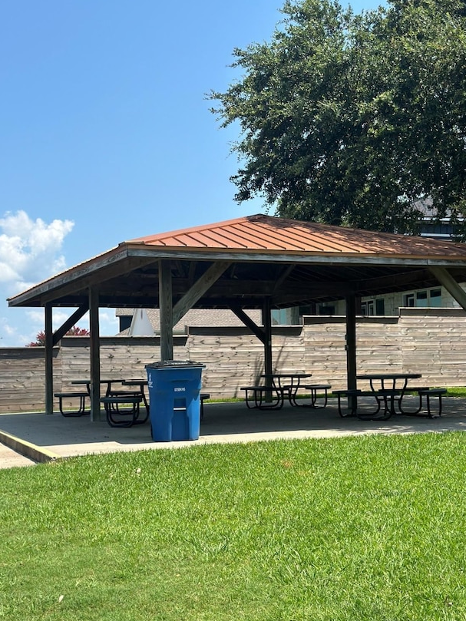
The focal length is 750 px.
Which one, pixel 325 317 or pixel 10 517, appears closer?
pixel 10 517

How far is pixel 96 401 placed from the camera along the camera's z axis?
14004 mm

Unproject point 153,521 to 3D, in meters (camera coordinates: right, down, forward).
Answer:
(-0.60, 1.61, 5.68)

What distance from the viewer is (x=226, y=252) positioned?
33.7 ft

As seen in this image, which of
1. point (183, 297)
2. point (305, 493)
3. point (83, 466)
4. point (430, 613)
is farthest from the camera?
point (183, 297)

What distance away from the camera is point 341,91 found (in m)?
20.4

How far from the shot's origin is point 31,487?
7.22 metres

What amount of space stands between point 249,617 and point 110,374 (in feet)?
49.2

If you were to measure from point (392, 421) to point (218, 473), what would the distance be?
5992 millimetres

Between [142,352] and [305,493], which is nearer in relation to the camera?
[305,493]

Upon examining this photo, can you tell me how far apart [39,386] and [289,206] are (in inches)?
375

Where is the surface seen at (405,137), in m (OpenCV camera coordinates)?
(4.19, -4.21, 18.07)

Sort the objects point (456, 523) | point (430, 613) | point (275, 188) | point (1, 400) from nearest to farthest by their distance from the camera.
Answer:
point (430, 613), point (456, 523), point (1, 400), point (275, 188)

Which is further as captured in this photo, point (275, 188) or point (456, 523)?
point (275, 188)

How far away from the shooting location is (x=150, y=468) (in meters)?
7.92

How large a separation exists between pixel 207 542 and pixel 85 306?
40.0ft

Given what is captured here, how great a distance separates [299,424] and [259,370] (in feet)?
23.7

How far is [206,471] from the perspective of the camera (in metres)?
7.64

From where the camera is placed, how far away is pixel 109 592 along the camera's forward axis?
4214 mm

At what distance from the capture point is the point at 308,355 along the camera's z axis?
20461mm

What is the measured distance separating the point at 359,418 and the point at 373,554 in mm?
8557

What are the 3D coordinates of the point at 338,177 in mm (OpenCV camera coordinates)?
(2997, -3756, 21090)

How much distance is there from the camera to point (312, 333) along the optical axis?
67.0 feet
